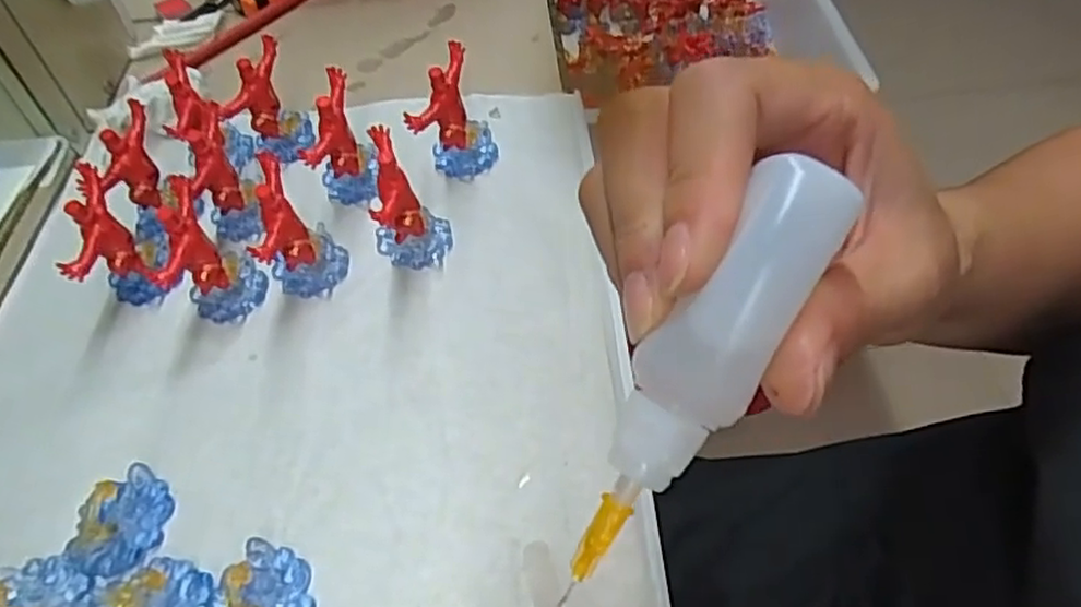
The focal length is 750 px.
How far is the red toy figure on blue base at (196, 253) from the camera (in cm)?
30.7
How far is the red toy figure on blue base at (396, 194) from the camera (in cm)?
31.2
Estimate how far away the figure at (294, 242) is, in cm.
31.1
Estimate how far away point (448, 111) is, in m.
0.336
